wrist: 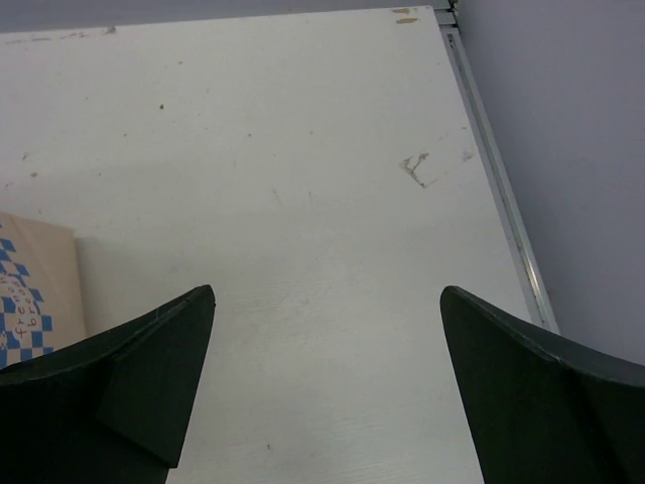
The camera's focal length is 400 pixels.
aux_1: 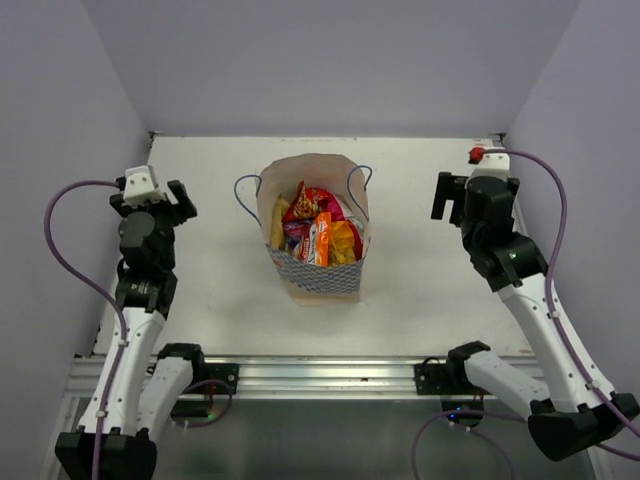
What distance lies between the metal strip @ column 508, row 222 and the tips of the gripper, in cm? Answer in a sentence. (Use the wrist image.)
From the end effector fingertips to the metal strip @ column 508, row 222 it is 41cm.

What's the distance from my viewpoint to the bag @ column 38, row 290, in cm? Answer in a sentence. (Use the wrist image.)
In camera coordinates, the bag @ column 38, row 290 has a depth of 32cm.

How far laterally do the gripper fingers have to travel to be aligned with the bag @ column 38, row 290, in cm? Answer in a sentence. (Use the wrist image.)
Measured left/right from the fingertips, the bag @ column 38, row 290 sits 23cm left.

